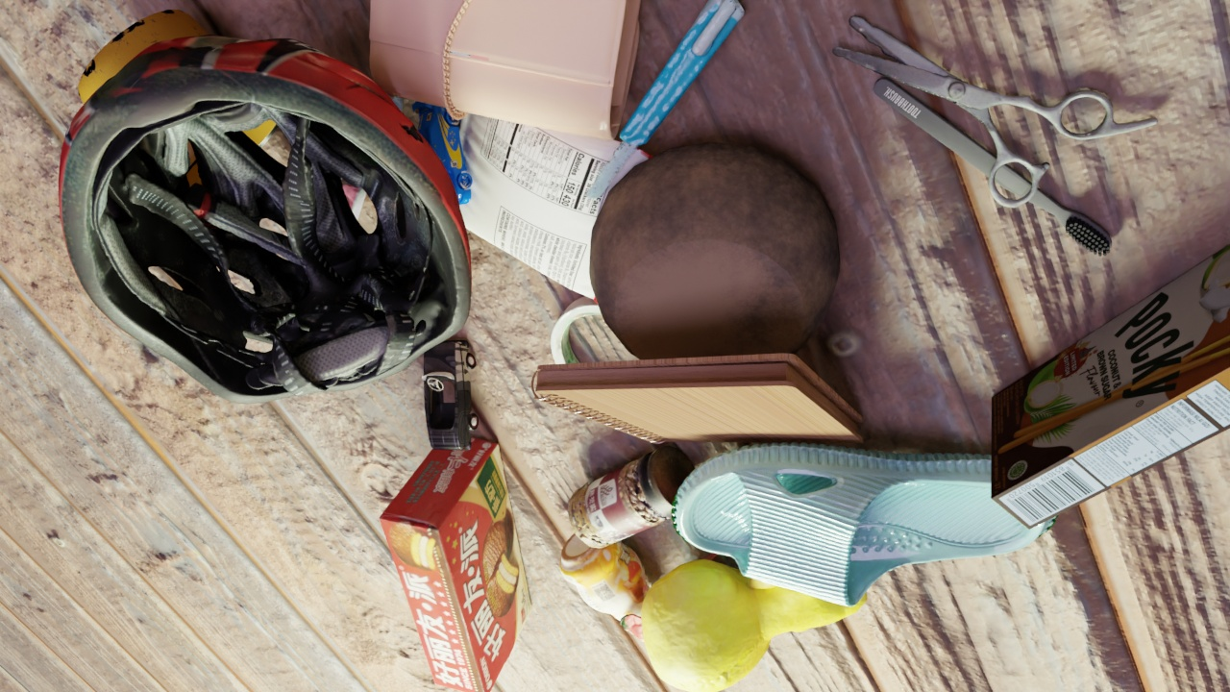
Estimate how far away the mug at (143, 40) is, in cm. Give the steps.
Endpoints: (77, 87), (283, 139)
Actual size ≈ 15.4 cm
Apparent size = sqrt((283 - 77)^2 + (139 - 87)^2) = 212 px
Focal length ≈ 880 px
Depth = focal length * actual size / apparent size = 880 * 15.4 / 212 = 63.9 cm
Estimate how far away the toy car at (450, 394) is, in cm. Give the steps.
Endpoints: (449, 339), (452, 450)
Actual size ≈ 9.2 cm
Apparent size = sqrt((452 - 449)^2 + (450 - 339)^2) = 111 px
Depth = focal length * actual size / apparent size = 880 * 9.2 / 111 = 72.9 cm
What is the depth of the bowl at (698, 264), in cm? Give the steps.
Endpoints: (590, 251), (839, 251)
Actual size ≈ 15.8 cm
Apparent size = 839 - 590 = 249 px
Depth = focal length * actual size / apparent size = 880 * 15.8 / 249 = 55.8 cm
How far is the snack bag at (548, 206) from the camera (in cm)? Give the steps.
Endpoints: (612, 140), (587, 298)
Actual size ≈ 10.9 cm
Apparent size = sqrt((612 - 587)^2 + (298 - 140)^2) = 160 px
Depth = focal length * actual size / apparent size = 880 * 10.9 / 160 = 60.0 cm
